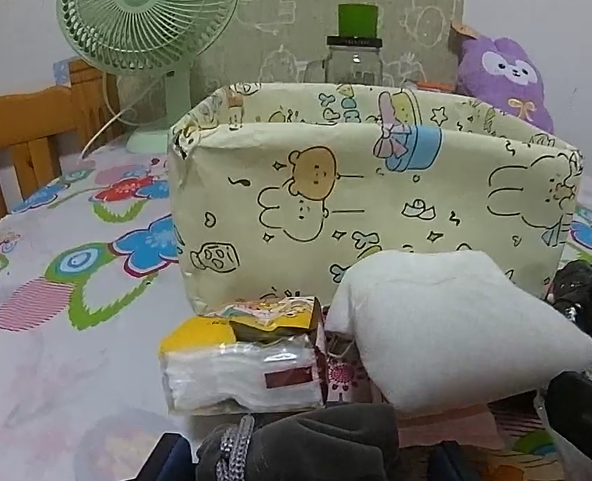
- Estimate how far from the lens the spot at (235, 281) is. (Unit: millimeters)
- about 206 mm
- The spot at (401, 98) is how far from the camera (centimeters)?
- about 31.0 cm
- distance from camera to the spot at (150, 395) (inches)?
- about 6.7 in
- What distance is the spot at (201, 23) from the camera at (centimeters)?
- about 44.3 cm
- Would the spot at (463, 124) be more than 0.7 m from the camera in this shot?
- nope
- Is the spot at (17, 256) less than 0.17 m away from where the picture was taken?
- nope
